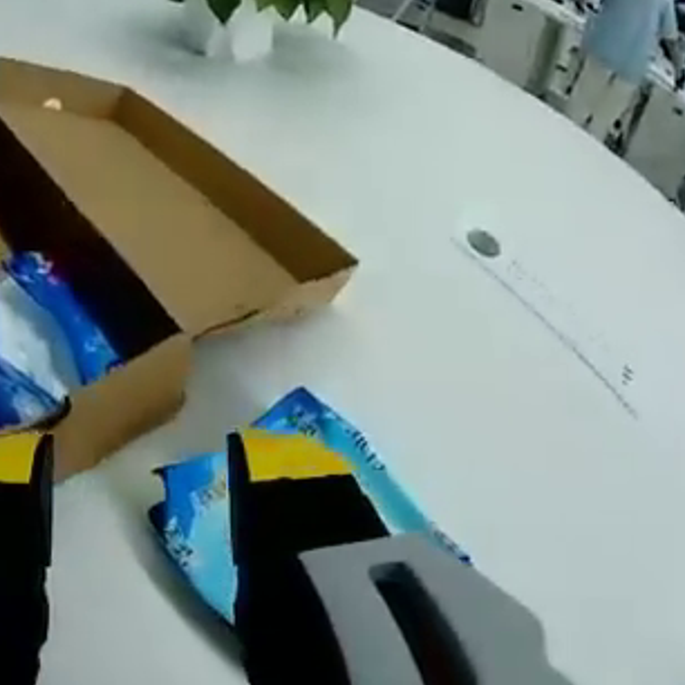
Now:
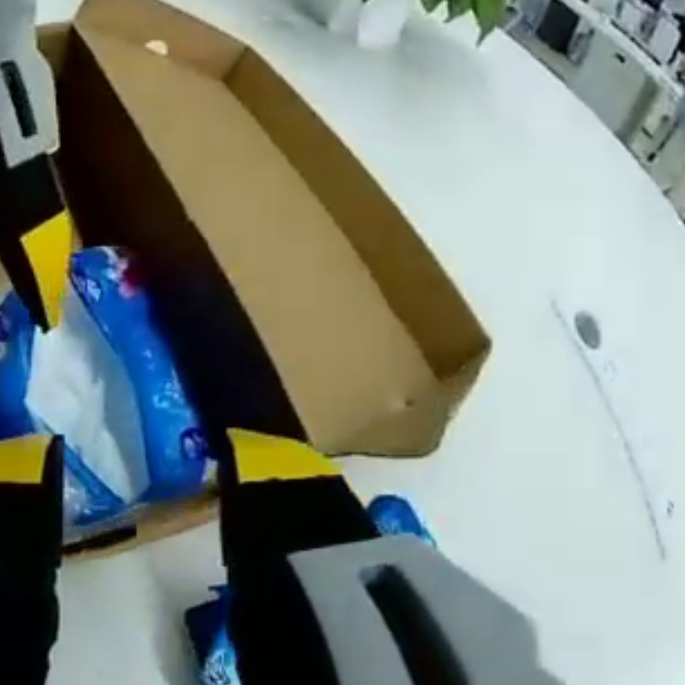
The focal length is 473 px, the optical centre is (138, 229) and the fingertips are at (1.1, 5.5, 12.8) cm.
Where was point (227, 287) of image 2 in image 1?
[122, 263]
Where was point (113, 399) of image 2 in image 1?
[55, 351]
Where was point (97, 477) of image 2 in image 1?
[50, 396]
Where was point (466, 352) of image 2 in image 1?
[333, 269]
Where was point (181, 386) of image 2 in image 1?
[103, 336]
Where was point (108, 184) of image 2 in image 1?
[31, 216]
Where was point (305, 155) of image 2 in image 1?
[185, 163]
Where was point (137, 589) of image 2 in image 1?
[104, 500]
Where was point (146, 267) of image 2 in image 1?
[65, 264]
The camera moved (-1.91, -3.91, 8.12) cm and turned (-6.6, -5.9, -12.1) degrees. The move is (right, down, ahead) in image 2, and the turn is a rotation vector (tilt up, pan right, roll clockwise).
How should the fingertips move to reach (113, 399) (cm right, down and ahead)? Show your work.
Same point in image 1: (55, 351)
Lens distortion: small
Without the rotation = (55, 351) rotated by (6.6, 5.9, 12.1) degrees = (88, 279)
Disparity in y = 279 - 399 = -120 px
Pixels from centre = 279 - 229 = 50 px
Depth = (focal length × move down - pixels from centre × move ahead) / disparity = (473 × (-3.91) - 50 × 8.12) / (-120) = (-1849.43 - 406) / (-120) = -2255.43 / (-120) = 18.8 cm
Right of the camera ≈ -1.1 cm
Down from the camera ≈ 7.1 cm
Offset = (right, down, depth) - fingertips = (-1.1, 7.1, 18.8) - (1.1, 5.5, 12.8) = (-2.2, 1.6, 6.0) cm
Is that point where the fingertips would close? no
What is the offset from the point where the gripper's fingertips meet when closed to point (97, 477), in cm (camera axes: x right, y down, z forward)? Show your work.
Same point in image 1: (50, 396)
Lens distortion: too large to triangulate
Depth by eye ≈ 15.0 cm
Right of the camera ≈ -1.4 cm
Down from the camera ≈ 8.8 cm
Offset = (right, down, depth) - fingertips = (-1.4, 8.8, 15.0) - (1.1, 5.5, 12.8) = (-2.5, 3.3, 2.2) cm
Is that point where the fingertips would close? no
